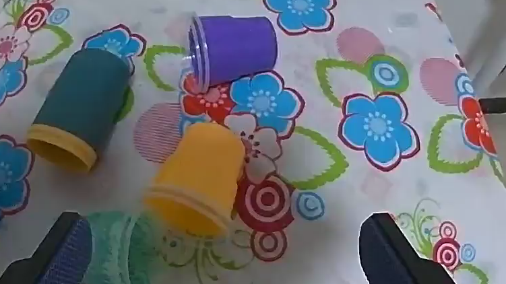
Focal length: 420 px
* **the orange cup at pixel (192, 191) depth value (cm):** 28.3
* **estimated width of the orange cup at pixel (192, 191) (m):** 0.058
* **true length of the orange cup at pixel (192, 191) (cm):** 9.2
